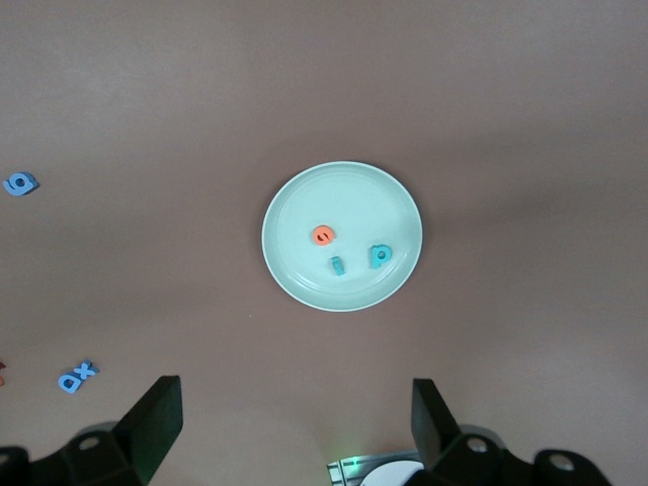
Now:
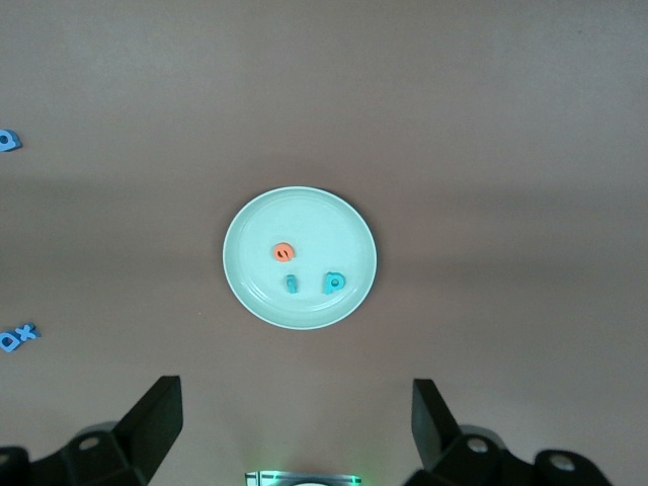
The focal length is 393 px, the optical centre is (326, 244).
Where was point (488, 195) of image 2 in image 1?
[524, 129]
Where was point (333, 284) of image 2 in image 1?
[380, 256]
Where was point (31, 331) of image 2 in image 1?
[89, 368]
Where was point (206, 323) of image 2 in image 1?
[258, 324]
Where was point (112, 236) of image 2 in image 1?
[147, 256]
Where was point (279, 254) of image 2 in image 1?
[320, 238]
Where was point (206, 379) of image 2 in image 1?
[269, 380]
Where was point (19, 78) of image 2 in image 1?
[21, 116]
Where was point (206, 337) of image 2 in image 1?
[261, 338]
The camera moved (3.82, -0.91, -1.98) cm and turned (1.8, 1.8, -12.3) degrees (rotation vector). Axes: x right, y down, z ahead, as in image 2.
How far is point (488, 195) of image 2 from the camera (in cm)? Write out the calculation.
Match in image 1: (524, 129)
Lens distortion: small
Corrected for the turn = (524, 129) rotated by (-1.8, -1.8, 12.3) degrees = (526, 186)
Parallax in x = 526 − 488 = 38 px
Pixels from centre = 526 − 326 = 200 px
Depth = (focal length × move right − pixels from centre × move ahead) ÷ parallax = (393 × 3.82 − 200 × (-1.98)) ÷ 38 = (1501.26 − (-396)) ÷ 38 = 1897.26 ÷ 38 = 49.9 cm
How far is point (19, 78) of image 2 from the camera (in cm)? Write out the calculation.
Match in image 1: (21, 116)
Lens distortion: small
Corrected for the turn = (21, 116) rotated by (-1.8, -1.8, 12.3) degrees = (39, 63)
Parallax in x = 39 − 19 = 20 px
Pixels from centre = 39 − 326 = -287 px
Depth = (focal length × move right − pixels from centre × move ahead) ÷ parallax = (393 × 3.82 − (-287) × (-1.98)) ÷ 20 = (1501.26 − 568.26) ÷ 20 = 933 ÷ 20 = 46.6 cm
